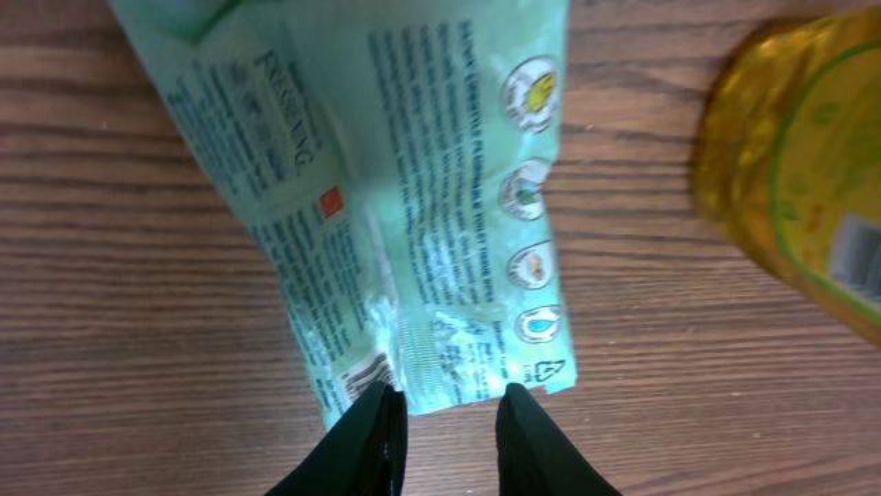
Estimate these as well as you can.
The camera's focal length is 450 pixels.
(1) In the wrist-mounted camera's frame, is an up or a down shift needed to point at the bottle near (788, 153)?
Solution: up
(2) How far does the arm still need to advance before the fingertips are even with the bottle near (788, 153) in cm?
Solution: 2.3 cm
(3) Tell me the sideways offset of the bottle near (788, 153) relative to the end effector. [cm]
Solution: 7.5 cm to the right
